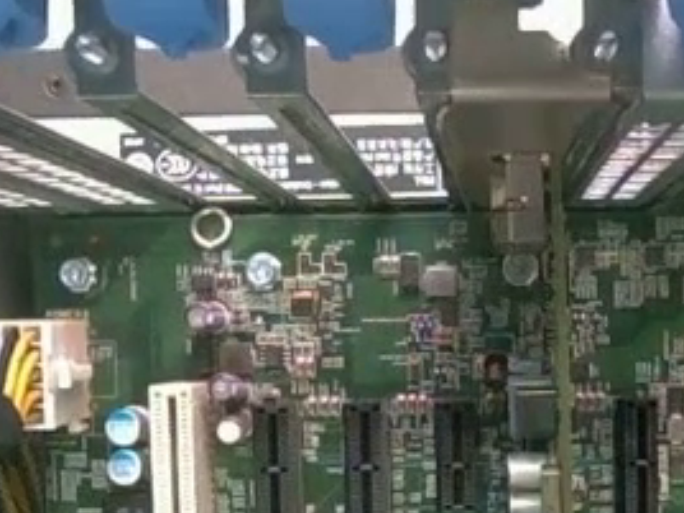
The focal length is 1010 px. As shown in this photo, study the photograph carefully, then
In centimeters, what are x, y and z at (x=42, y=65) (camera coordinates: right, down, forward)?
(-3.6, -2.3, 13.5)

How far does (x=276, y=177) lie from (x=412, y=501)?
80 mm

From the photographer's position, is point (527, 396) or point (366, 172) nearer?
point (527, 396)

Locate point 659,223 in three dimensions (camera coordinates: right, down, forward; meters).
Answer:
(0.072, -0.008, 0.224)

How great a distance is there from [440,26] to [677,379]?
12.9 cm

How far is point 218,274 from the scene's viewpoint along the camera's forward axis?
0.782 ft

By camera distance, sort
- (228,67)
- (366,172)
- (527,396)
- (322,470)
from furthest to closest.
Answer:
(322,470)
(366,172)
(527,396)
(228,67)

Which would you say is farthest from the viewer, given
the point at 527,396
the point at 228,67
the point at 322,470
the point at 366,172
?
the point at 322,470

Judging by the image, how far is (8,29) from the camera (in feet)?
0.41

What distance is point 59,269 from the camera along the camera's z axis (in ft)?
0.80

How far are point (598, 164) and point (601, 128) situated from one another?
2.7cm

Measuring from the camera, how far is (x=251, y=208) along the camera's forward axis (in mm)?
237

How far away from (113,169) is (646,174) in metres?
0.10

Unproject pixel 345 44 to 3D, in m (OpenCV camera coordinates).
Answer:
(0.001, -0.024, 0.121)

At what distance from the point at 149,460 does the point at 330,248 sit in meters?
0.06

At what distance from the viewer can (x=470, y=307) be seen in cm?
22.9

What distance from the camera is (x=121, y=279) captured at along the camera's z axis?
0.24m

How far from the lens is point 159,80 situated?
0.437 feet

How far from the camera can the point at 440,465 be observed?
0.740 ft

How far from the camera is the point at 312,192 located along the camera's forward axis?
0.23m

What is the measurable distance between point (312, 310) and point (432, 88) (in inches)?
4.55

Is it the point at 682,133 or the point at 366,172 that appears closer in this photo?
the point at 682,133
